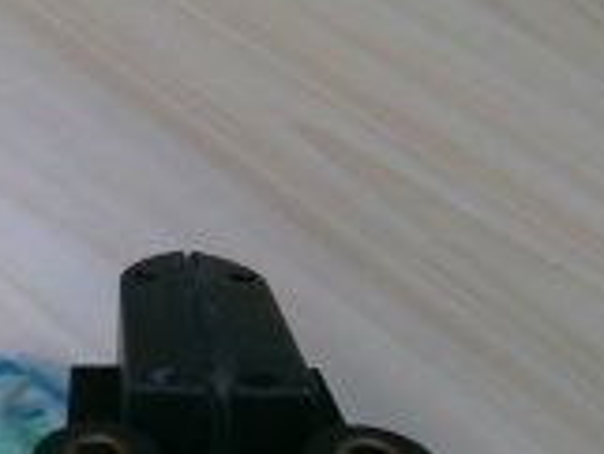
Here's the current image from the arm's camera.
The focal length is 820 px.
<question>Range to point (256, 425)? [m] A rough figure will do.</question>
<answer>I'd say 0.08 m.</answer>
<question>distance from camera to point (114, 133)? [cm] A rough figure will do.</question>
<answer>I'd say 17 cm.</answer>
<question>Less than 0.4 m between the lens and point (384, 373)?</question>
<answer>Yes.</answer>
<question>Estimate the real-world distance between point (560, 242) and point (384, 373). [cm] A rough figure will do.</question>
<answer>Somewhere around 5 cm.</answer>
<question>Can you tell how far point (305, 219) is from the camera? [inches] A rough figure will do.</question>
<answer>The depth is 7 in.</answer>
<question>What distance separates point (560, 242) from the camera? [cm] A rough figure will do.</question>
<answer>Around 19 cm.</answer>
